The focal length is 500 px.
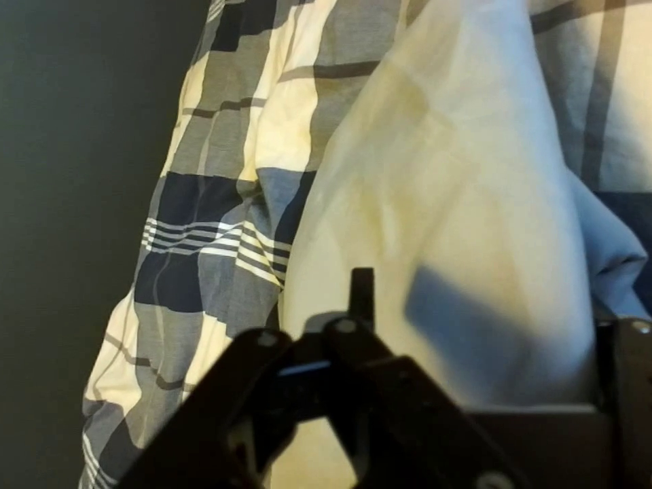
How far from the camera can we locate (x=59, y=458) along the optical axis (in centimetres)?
177.5

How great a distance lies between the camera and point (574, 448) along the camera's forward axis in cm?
8.3

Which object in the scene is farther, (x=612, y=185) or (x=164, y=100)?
(x=164, y=100)

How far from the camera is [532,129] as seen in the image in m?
0.159

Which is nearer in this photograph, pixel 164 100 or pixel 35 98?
pixel 35 98

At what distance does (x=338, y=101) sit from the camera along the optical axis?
36.7 centimetres

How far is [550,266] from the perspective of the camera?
141 mm

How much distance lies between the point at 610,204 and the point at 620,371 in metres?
0.116

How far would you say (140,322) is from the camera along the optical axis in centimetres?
58.5

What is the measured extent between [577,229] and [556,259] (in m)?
0.013

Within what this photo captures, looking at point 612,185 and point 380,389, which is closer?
point 380,389

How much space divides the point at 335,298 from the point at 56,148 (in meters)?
1.683

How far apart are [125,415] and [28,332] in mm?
1290

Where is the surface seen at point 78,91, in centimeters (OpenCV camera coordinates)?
(-77.2, -48.1, 163.4)

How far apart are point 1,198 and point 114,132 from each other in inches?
15.06

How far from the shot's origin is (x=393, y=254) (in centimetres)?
19.6

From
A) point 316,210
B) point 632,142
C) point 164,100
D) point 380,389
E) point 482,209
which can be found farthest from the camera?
point 164,100

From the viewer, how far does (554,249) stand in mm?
142

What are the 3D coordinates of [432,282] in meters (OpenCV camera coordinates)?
(0.038, 0.014, 0.174)

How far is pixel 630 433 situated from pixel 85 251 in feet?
6.114

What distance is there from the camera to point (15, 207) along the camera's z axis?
1.621 meters

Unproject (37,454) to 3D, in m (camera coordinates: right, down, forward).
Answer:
(-0.959, 0.700, 1.744)

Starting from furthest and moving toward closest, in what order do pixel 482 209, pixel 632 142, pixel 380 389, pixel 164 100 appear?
pixel 164 100
pixel 632 142
pixel 482 209
pixel 380 389
